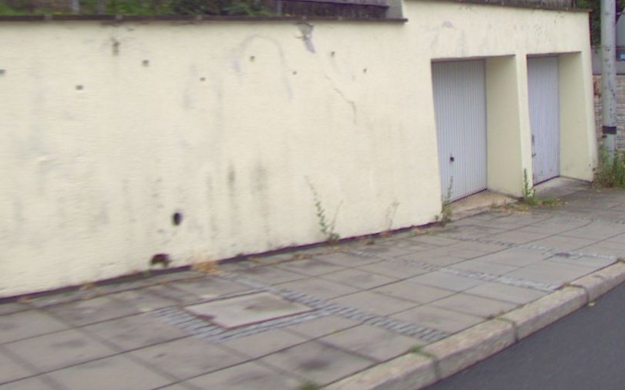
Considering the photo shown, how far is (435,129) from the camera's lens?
10335 millimetres

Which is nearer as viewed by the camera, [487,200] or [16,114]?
[16,114]

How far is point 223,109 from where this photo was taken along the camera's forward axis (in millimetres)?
6398

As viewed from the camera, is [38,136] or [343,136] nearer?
[38,136]

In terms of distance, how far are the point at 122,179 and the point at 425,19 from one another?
484 centimetres

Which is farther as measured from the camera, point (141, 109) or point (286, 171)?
point (286, 171)

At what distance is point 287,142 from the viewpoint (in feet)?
23.2

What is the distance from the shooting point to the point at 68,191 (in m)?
5.30

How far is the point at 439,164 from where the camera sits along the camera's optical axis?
34.3 ft

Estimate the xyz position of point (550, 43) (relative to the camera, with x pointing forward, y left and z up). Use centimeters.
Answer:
(1245, -382, 235)

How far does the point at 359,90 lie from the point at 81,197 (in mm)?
3532

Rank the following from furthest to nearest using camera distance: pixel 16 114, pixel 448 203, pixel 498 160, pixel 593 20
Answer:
1. pixel 593 20
2. pixel 498 160
3. pixel 448 203
4. pixel 16 114

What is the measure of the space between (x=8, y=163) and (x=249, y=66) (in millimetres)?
2417

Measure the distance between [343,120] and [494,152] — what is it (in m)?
4.75

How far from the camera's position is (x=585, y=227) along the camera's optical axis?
368 inches

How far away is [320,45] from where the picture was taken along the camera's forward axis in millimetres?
7434

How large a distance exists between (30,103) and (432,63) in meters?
5.48

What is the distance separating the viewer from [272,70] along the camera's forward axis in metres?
6.86

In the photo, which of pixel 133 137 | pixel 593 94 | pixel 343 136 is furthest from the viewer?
pixel 593 94

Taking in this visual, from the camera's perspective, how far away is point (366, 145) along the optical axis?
8.12m

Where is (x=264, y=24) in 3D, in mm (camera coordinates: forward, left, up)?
(6739, 424, 1475)

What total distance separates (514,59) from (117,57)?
294 inches

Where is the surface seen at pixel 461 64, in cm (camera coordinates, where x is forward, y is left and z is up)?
(1083, -208, 177)
